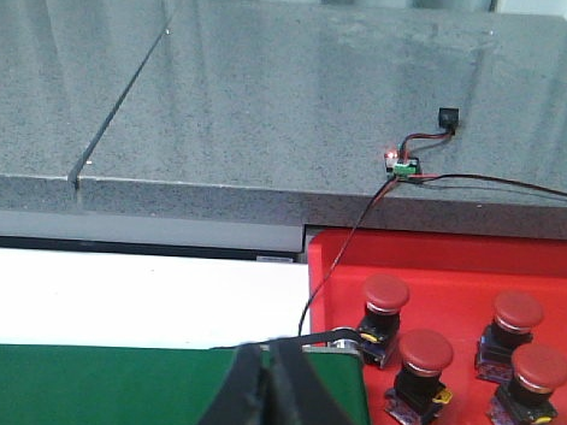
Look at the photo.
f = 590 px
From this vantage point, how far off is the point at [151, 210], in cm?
Roughly 57.2 cm
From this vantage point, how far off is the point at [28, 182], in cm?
Roughly 55.4 cm
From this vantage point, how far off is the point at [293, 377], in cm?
Roughly 9.5 cm
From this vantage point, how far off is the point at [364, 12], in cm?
Roughly 104.3 cm
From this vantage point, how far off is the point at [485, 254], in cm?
Roughly 60.0 cm
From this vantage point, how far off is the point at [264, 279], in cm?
Roughly 59.3 cm
